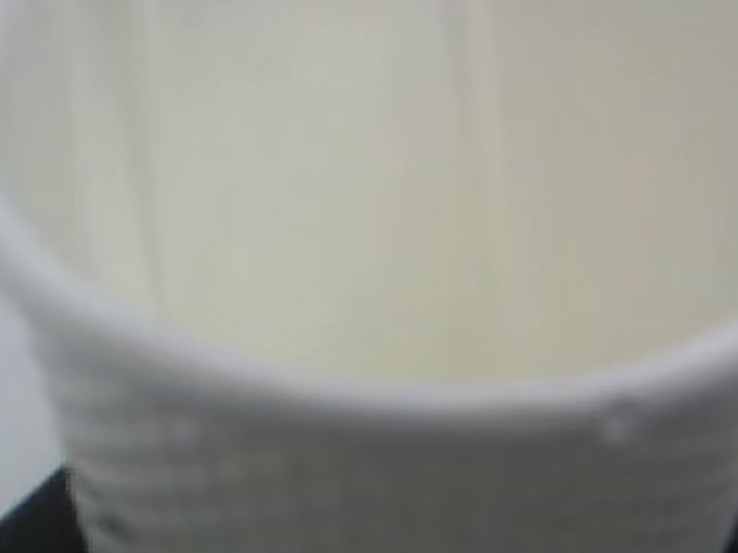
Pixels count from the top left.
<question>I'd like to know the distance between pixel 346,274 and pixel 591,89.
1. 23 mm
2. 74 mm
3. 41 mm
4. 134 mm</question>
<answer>3.</answer>
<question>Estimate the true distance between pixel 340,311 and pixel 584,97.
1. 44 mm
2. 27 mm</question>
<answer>1.</answer>
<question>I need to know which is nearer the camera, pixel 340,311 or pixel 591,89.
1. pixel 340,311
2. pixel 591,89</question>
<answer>2.</answer>
